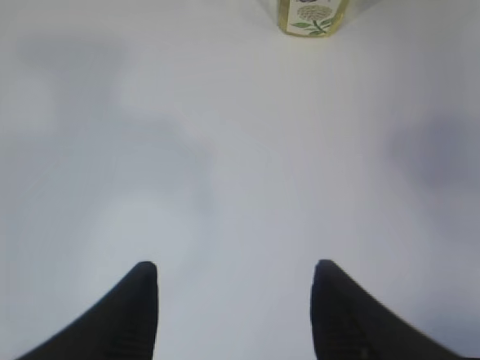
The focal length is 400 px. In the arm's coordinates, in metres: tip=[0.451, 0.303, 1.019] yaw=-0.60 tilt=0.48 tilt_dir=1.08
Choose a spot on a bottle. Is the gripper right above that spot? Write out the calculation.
Bottle: pixel (303, 18)
Going straight down, the gripper lands at: (243, 248)
Gap right in the picture ≈ 0.051 m
Gap up in the picture ≈ 0.201 m
Picture right, in the arm's axes = (cos(yaw), sin(yaw)) = (cos(-0.60), sin(-0.60)) = (0.825, -0.565)
Picture up, in the arm's axes = (-sin(yaw), cos(yaw)) = (0.565, 0.825)
Move = gap right × picture right + gap up × picture up = 0.051 × (0.825, -0.565) + 0.201 × (0.565, 0.825) = (0.156, 0.137) m
Goal = tip + move = (0.451, 0.303) + (0.156, 0.137) = (0.607, 0.440) m
Distance to move = √(0.156² + 0.137²) = 0.208 m
Lined up (within 0.02 m)? 0.208 ≥ 0.02, so no
